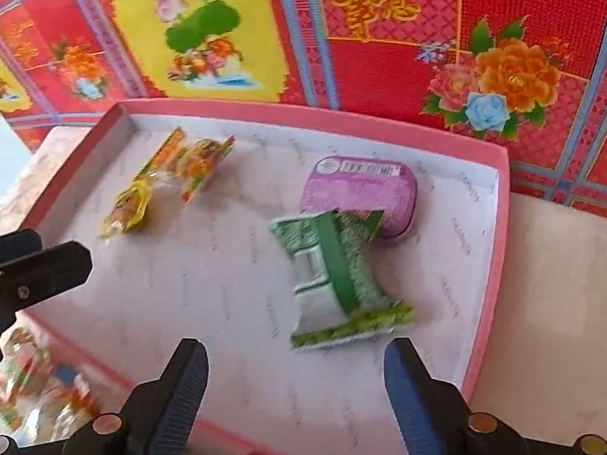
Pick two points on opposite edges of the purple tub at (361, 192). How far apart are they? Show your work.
Physical size ~ 6.0 cm
Opposite edges: (309, 173), (416, 207)
Apparent size = sqrt((416 - 309)**2 + (207 - 173)**2) = 112 px
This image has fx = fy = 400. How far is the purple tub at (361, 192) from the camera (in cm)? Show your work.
Depth = focal length * physical size / apparent size = 400 * 6.0 / 112 = 21.4 cm
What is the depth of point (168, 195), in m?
0.25
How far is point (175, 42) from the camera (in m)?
0.21
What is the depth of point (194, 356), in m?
0.10
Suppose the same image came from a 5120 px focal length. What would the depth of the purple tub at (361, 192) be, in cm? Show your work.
Depth = focal length * physical size / apparent size = 5120 * 6.0 / 112 = 274.3 cm
